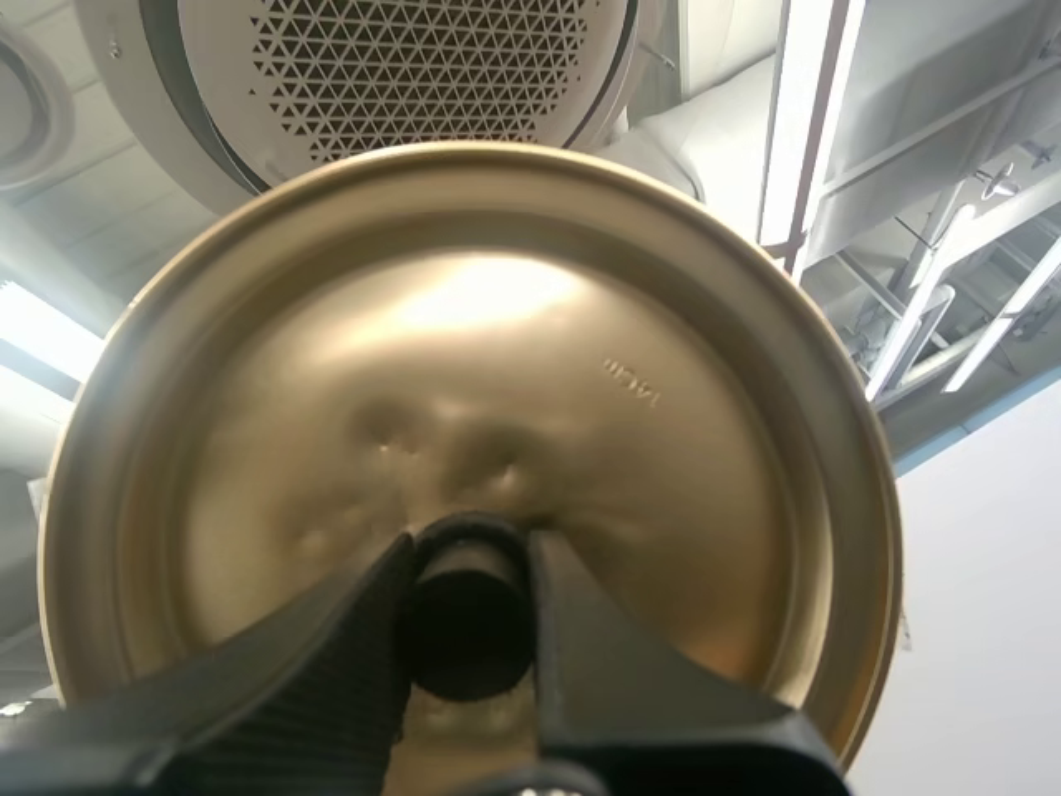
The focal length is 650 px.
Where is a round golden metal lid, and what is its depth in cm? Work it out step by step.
Location: (428, 332)
Edges: (78, 407), (887, 466)
Span in pixels = sqrt((887 - 78)**2 + (466 - 407)**2) = 811 px
Real span ~ 16.7 cm
Distance from the camera = focal length * real span / span in pixels = 650 * 16.7 / 811 = 13.4 cm
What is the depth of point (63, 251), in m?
1.545
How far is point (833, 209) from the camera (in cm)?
231.6
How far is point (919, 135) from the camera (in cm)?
226.4
